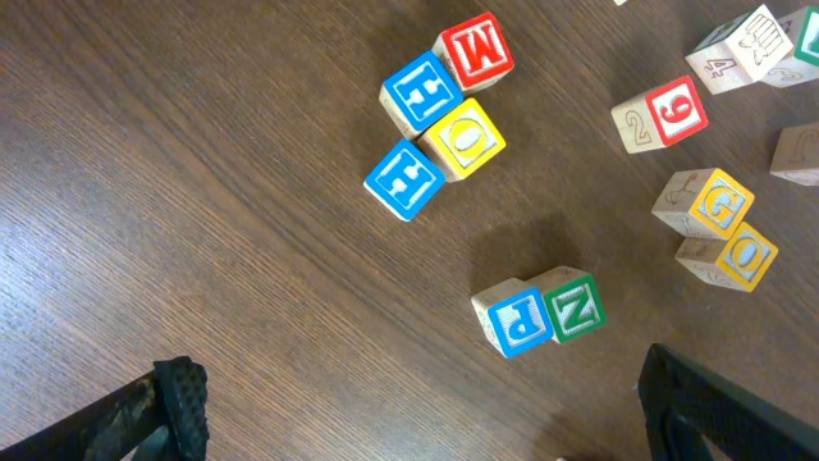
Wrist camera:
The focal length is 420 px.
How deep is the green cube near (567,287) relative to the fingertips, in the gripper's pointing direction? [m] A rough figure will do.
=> approx. 0.11 metres
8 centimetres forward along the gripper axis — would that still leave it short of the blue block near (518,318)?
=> yep
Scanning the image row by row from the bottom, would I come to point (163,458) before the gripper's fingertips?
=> yep
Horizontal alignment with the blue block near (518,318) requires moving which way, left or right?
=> right
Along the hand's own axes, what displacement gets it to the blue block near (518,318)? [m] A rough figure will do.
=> 0.06 metres to the right; 0.06 metres down; 0.10 metres forward
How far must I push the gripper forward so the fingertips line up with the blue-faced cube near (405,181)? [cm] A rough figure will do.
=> approx. 12 centimetres
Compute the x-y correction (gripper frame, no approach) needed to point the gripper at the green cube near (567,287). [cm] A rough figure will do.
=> 8 centimetres to the right; 5 centimetres down
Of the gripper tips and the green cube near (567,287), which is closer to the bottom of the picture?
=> the gripper tips
